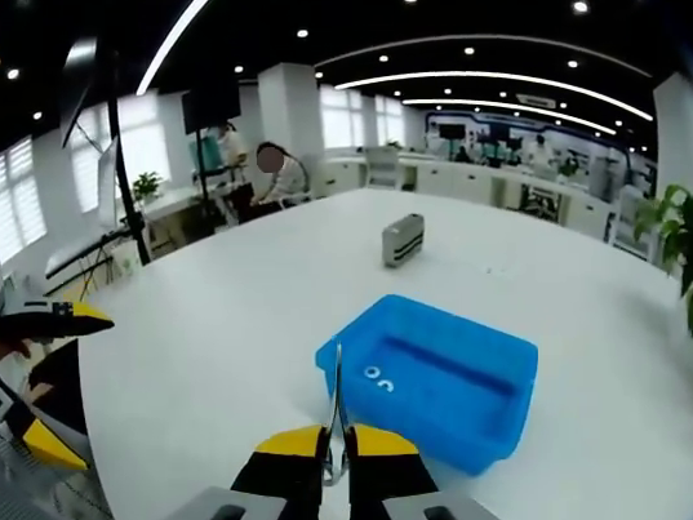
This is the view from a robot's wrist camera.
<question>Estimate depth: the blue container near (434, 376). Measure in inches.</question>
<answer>About 9.5 inches</answer>
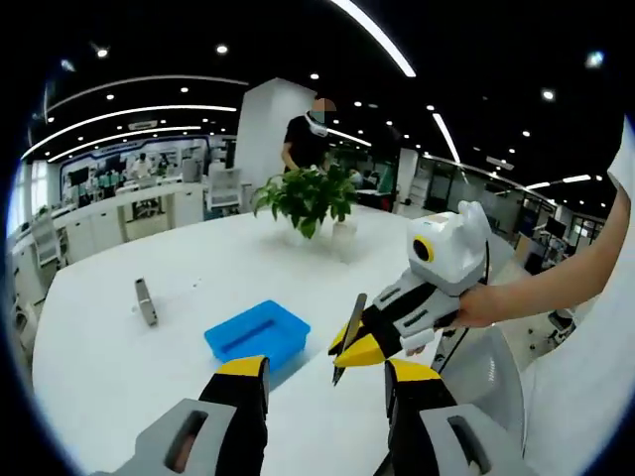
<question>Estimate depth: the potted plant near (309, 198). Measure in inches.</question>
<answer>About 26.2 inches</answer>
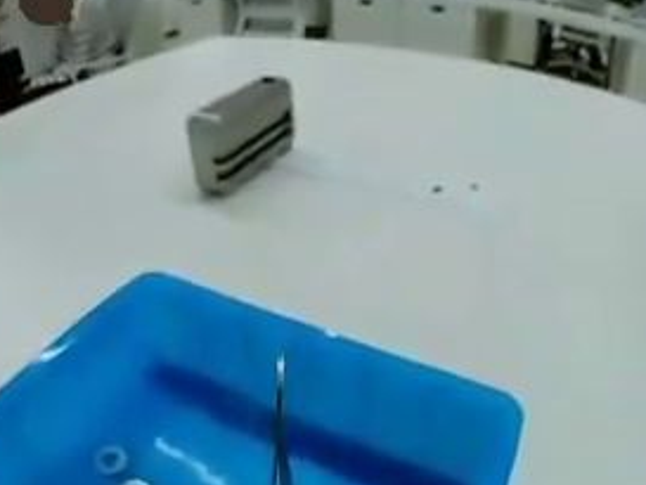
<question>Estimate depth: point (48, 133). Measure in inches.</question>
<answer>About 22.1 inches</answer>
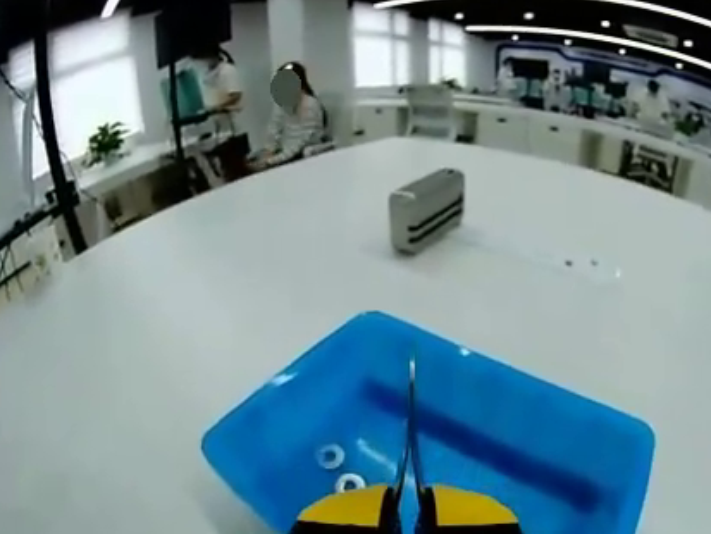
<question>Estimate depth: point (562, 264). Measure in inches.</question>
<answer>About 13.4 inches</answer>
